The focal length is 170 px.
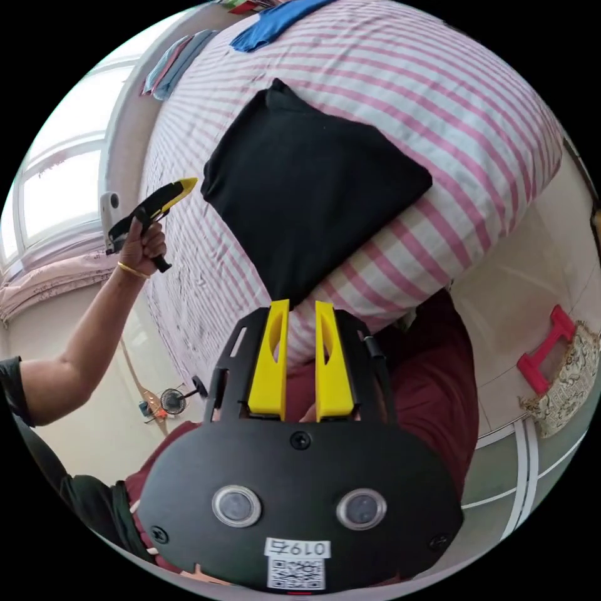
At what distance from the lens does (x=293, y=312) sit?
0.904ft

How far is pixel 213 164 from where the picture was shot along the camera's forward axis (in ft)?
0.84

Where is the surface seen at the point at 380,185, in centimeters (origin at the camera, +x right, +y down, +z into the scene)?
(7.2, -11.0, 13.1)

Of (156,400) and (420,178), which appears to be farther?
(156,400)

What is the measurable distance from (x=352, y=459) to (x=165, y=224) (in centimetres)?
97.2

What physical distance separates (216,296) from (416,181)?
1.624ft

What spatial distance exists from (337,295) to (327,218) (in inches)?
3.70

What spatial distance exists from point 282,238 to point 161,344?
189.6cm

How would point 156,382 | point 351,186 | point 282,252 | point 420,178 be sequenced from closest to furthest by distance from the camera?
1. point 420,178
2. point 351,186
3. point 282,252
4. point 156,382

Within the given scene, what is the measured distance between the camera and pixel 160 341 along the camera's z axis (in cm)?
141.4

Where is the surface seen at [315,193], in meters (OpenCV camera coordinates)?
(0.014, -0.125, 0.174)

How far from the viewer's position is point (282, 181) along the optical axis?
19.5cm

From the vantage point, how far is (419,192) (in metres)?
0.12

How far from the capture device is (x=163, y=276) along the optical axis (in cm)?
84.7

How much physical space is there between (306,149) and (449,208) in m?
0.17

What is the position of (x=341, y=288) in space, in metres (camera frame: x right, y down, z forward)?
(0.047, -0.020, 0.211)

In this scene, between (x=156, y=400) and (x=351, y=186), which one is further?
(x=156, y=400)

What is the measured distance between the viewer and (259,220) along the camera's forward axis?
241mm

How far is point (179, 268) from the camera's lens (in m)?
0.62

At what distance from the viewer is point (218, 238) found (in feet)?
1.20

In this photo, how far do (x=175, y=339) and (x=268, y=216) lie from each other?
1.27m

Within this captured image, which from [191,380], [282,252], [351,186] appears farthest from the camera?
[191,380]
